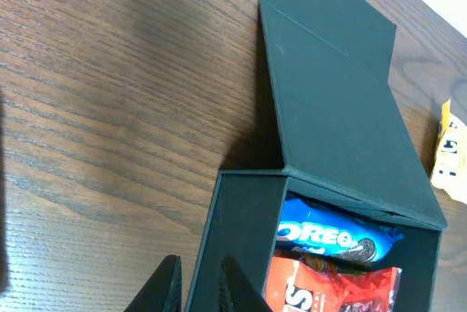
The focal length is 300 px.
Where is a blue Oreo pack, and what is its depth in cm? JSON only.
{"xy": [320, 231], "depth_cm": 24.7}
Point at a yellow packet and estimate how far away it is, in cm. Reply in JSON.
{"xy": [461, 173], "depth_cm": 39.0}
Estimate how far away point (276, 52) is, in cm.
24.4
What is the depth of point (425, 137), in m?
0.402
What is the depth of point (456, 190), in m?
0.410
